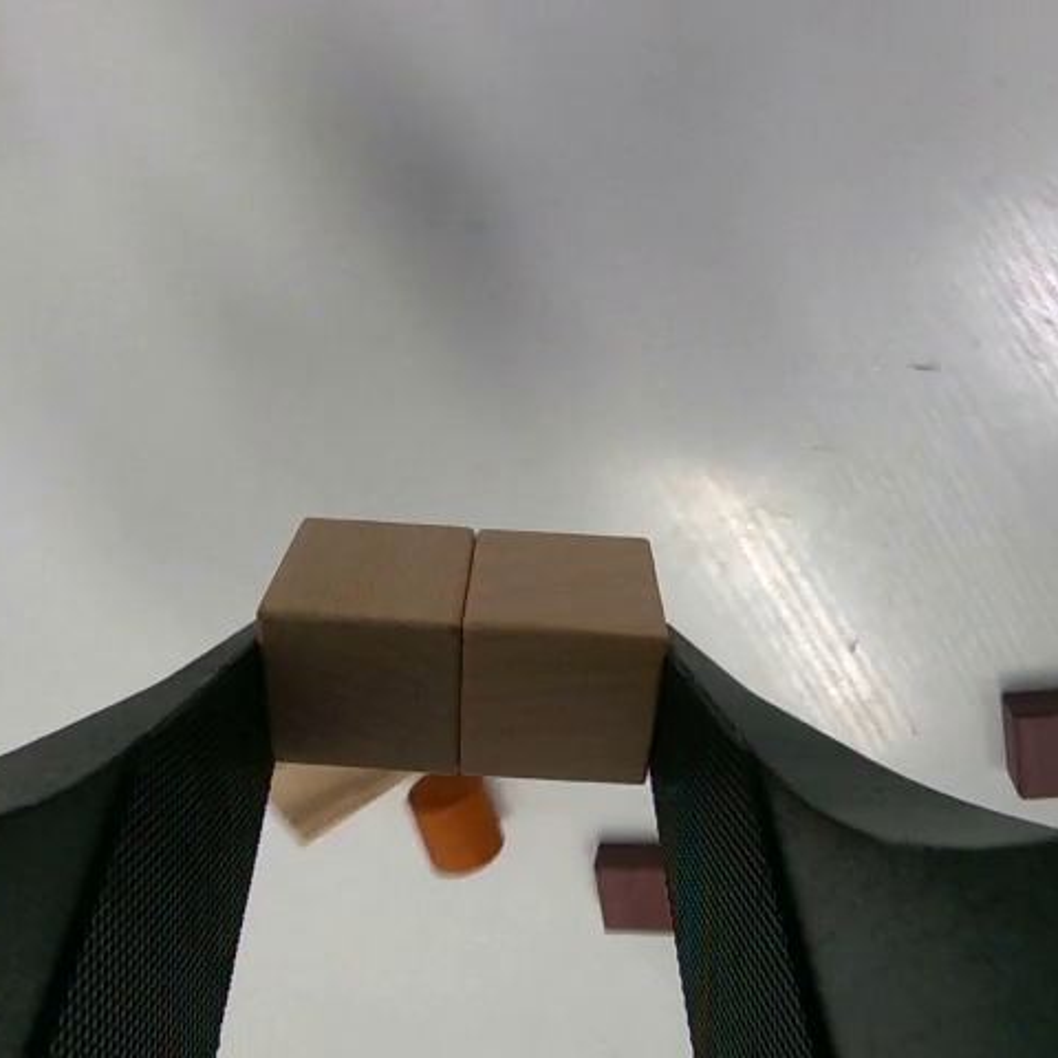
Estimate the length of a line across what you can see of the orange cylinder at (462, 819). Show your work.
Physical size ≈ 3.1 cm
Opposite edges: (419, 836), (497, 807)
Size in pixels = √((497 − 419)² + (836 − 807)²) = 83 px
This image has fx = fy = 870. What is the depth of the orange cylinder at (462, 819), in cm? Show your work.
Depth = focal length × physical size ÷ size in pixels = 870 × 3.1 ÷ 83 = 32.5 cm
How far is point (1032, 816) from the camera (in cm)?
27.5
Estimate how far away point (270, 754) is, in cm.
13.5
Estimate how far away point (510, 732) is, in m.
0.132
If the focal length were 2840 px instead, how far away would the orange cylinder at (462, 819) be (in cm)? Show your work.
Depth = focal length × physical size ÷ size in pixels = 2840 × 3.1 ÷ 83 = 106.1 cm
